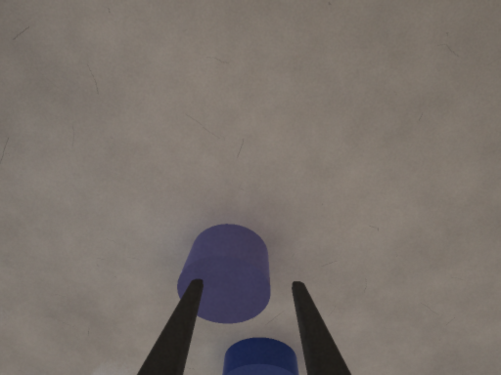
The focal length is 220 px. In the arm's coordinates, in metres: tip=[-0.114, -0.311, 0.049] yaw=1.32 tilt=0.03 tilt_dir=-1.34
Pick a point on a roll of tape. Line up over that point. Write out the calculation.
Roll of tape: pixel (260, 357)
Going straight down, the gripper lands at: (248, 277)
Gap right in the image ≈ 0.010 m
Gap up in the image ≈ -0.092 m
Image right, in the arm's axes = (cos(yaw), sin(yaw)) = (cos(1.32), sin(1.32)) = (0.248, 0.969)
Image up, in the arm's axes = (-sin(yaw), cos(yaw)) = (-0.969, 0.248)
Move = gap right · image right + gap up · image up = 0.010 · (0.248, 0.969) + (-0.092) · (-0.969, 0.248) = (0.092, -0.013) m
Target = tip + move = (-0.114, -0.311) + (0.092, -0.013) = (-0.022, -0.324) m
Length of the move = √(0.092² + (-0.013)²) = 0.093 m
Already lined up (within 0.02 m)? 0.093 ≥ 0.02, so no
